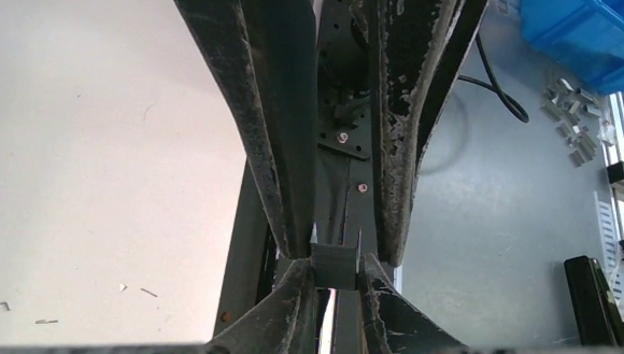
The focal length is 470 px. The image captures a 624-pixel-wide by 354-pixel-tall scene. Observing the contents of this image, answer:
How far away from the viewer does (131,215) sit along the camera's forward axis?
35.9 centimetres

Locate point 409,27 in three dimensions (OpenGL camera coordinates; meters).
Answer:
(0.017, 0.026, -0.081)

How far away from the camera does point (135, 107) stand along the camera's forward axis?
1.291ft

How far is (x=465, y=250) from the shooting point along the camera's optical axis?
1.628ft

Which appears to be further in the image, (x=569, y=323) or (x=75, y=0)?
(x=569, y=323)

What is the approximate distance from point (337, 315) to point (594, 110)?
59.7cm

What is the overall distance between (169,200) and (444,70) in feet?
0.978

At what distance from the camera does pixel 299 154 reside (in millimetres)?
110

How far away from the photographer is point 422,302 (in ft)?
1.464

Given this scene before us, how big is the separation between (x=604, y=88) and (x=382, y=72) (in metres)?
0.823

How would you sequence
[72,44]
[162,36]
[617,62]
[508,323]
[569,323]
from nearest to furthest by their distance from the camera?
[72,44] < [162,36] < [508,323] < [569,323] < [617,62]

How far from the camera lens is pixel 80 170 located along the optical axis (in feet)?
1.165

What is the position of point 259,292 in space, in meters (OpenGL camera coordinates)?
(-0.043, -0.096, -0.383)

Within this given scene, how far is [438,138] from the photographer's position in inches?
21.27

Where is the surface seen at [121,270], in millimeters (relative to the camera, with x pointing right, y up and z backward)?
(-137, -68, -341)

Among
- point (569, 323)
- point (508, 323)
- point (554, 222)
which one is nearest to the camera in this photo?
point (508, 323)

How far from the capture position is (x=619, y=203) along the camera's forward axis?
2.196 feet

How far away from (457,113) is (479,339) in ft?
0.891

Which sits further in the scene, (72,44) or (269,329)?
(72,44)

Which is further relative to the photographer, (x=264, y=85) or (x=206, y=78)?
(x=206, y=78)

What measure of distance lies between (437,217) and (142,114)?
30.8 cm

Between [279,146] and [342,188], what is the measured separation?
352mm

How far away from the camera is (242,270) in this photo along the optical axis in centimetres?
38.3
